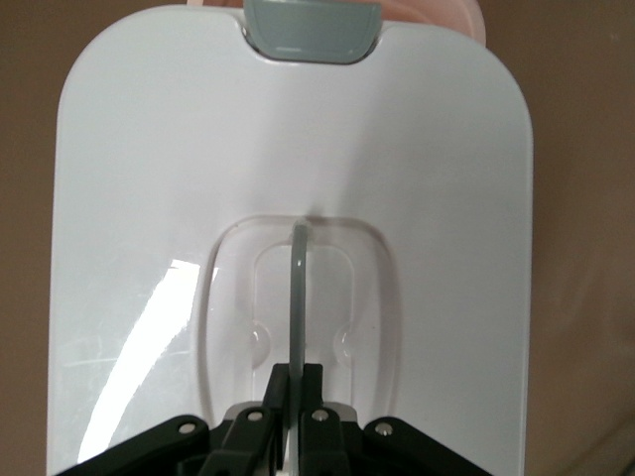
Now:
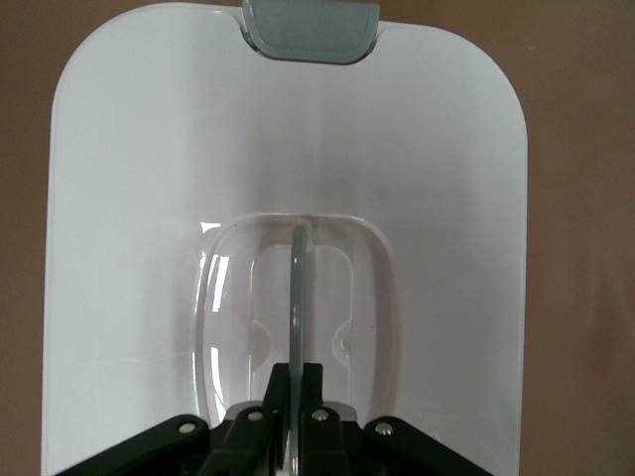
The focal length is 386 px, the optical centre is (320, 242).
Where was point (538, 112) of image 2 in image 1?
[594, 103]
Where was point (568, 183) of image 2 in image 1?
[596, 185]
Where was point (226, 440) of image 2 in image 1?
on the gripper
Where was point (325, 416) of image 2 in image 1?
on the gripper
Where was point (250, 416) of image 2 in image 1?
on the gripper
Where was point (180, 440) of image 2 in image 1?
on the gripper
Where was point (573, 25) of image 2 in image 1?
out of view
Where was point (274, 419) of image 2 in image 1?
on the gripper
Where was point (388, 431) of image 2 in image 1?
on the gripper
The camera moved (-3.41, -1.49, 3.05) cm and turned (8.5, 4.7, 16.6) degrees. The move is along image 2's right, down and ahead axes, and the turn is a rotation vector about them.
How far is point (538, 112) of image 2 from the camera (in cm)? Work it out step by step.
Match in image 1: (594, 103)
Lens distortion: small
Without the rotation = (594, 103) rotated by (-8.5, -4.7, -16.6) degrees = (499, 109)
Parallax in x = 499 - 538 = -39 px
Pixels from centre = 499 - 320 = 179 px
Depth = (focal length · move right - pixels from centre · move ahead) / parallax = (386 · (-3.41) - 179 · 3.05) / (-39) = (-1316.26 - 545.95) / (-39) = -1862.21 / (-39) = 47.7 cm
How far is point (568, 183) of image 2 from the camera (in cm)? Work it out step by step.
Match in image 1: (596, 185)
Lens distortion: small
Without the rotation = (596, 185) rotated by (-8.5, -4.7, -16.6) degrees = (528, 177)
Parallax in x = 528 - 568 = -40 px
Pixels from centre = 528 - 320 = 208 px
Depth = (focal length · move right - pixels from centre · move ahead) / parallax = (386 · (-3.41) - 208 · 3.05) / (-40) = (-1316.26 - 634.4) / (-40) = -1950.66 / (-40) = 48.8 cm
